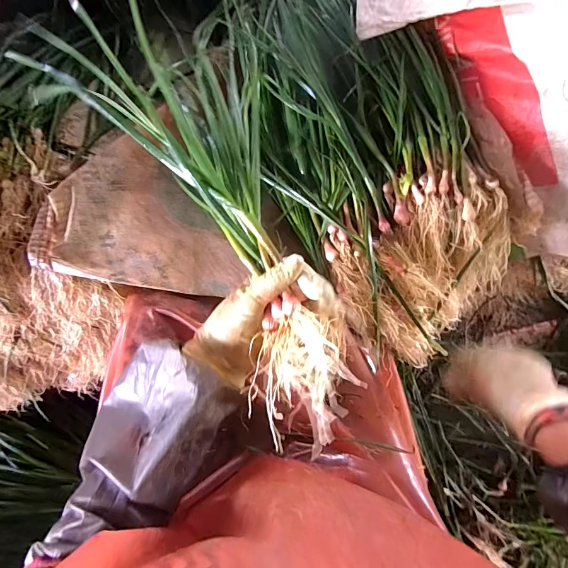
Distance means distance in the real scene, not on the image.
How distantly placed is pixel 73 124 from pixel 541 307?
3.362 ft

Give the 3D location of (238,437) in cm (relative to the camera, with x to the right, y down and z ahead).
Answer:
(-5.8, 18.6, 46.4)

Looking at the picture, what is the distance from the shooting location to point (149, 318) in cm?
42.2

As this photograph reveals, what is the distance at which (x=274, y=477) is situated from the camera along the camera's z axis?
30.0 cm

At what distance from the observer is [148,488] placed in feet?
0.991

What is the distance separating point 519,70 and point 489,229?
0.210 m

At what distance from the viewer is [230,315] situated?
0.318m

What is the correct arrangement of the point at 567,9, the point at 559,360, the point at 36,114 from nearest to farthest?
the point at 567,9 → the point at 36,114 → the point at 559,360

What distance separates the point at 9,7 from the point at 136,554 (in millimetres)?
924

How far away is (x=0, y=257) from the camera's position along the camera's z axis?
43.8 centimetres

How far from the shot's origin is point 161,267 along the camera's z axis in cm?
44.9

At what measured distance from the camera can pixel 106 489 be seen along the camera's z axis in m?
0.307

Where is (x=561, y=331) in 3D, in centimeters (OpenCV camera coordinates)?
(62.4, 10.0, 85.8)

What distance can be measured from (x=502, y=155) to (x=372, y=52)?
9.09 inches

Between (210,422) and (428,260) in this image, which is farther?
(428,260)

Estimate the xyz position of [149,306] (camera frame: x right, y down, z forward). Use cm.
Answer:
(-16.2, 2.4, 42.6)

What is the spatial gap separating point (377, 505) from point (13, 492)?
2.204 feet

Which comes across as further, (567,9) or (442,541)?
(567,9)

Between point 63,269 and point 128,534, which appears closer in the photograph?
point 128,534

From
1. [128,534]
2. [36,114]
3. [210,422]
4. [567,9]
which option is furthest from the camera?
[36,114]

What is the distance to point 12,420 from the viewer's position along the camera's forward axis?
0.668m

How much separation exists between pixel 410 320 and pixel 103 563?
16.36 inches

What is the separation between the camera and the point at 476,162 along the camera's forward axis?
0.491 meters
